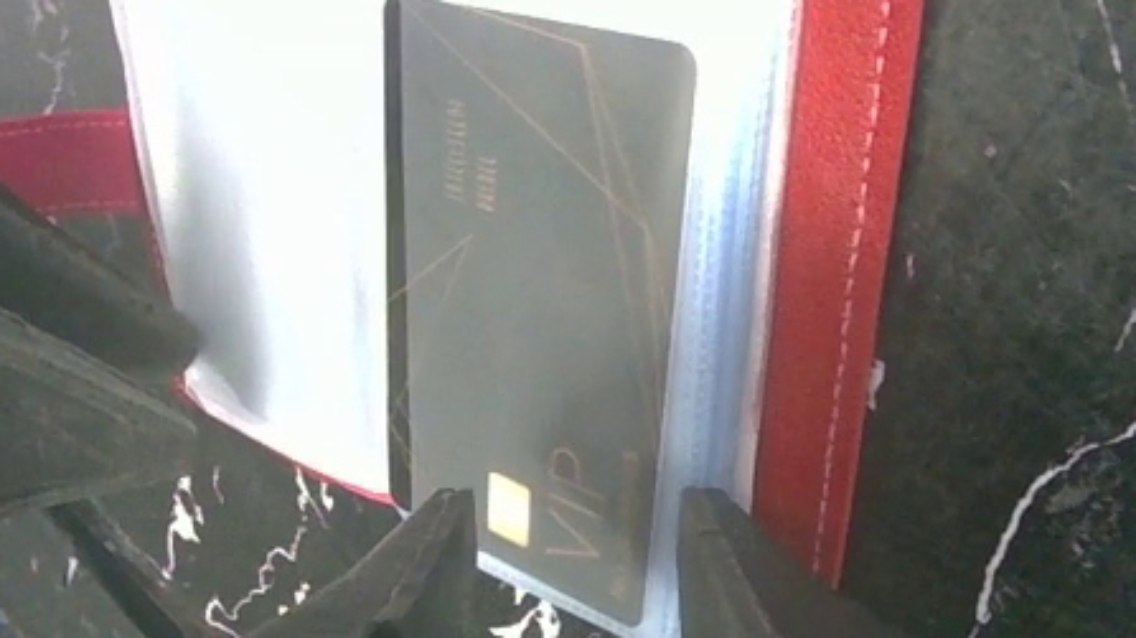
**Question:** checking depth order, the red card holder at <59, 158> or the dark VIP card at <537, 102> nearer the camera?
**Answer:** The dark VIP card is nearer the lens.

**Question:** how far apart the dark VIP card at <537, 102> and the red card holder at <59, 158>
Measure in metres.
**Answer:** They're about 0.13 metres apart.

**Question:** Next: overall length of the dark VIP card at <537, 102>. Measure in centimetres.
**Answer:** Roughly 8 centimetres at its longest.

